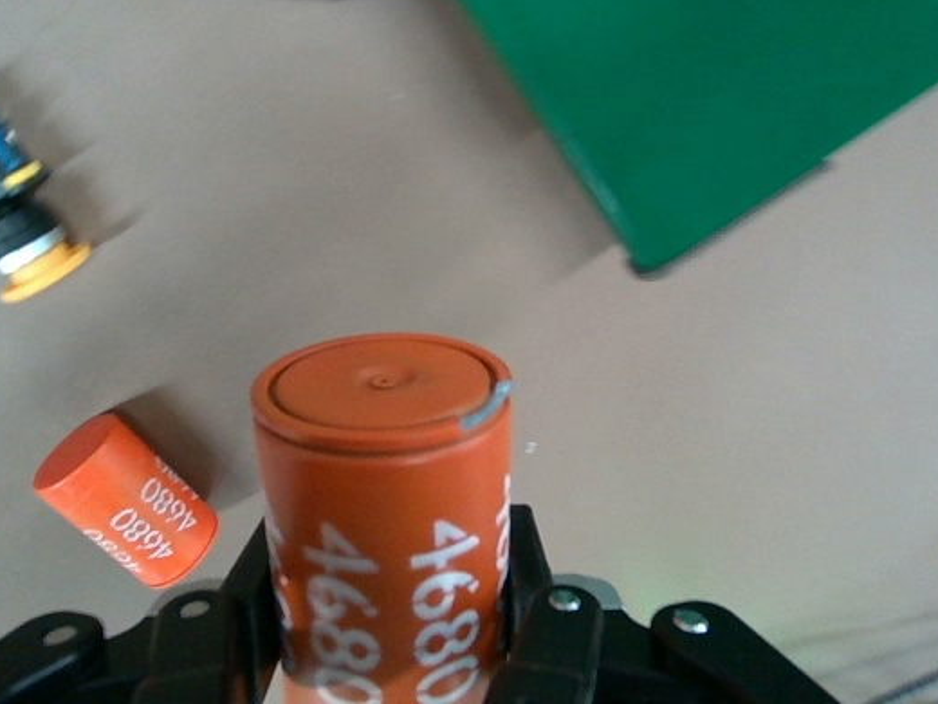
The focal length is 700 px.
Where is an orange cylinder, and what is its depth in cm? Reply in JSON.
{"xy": [379, 428], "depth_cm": 10.8}
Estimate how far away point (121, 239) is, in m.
0.307
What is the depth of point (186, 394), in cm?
34.7
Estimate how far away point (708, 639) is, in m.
0.102
